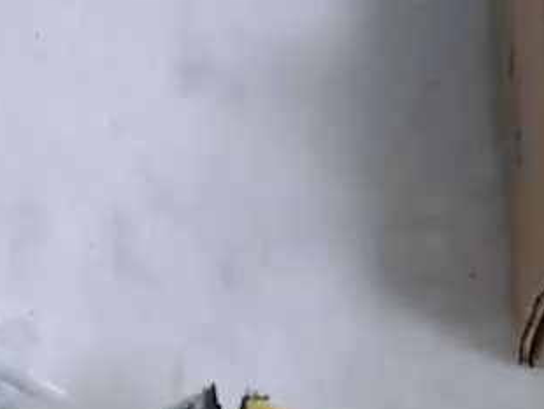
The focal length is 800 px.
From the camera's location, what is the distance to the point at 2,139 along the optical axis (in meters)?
0.215

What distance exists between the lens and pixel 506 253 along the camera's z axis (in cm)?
19.4

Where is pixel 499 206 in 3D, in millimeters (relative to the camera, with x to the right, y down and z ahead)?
(57, 1, 200)

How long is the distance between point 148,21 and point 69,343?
0.097 m

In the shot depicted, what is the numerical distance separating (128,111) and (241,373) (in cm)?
7.9

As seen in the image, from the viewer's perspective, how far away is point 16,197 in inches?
8.11

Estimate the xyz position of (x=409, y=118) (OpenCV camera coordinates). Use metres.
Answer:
(0.036, -0.023, 0.214)

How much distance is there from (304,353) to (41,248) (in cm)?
7.1

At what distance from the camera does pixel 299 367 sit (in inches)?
7.15

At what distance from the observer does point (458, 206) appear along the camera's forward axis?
201mm

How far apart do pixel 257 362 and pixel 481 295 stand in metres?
0.055

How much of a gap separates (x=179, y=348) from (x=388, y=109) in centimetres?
8.4

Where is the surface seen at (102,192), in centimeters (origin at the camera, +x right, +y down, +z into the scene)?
(-4.4, -0.3, 20.5)

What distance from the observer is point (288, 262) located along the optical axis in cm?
19.4

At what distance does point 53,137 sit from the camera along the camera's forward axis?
0.703ft

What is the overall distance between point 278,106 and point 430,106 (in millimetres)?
41

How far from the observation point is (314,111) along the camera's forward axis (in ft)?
0.706

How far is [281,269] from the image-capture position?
0.193 metres
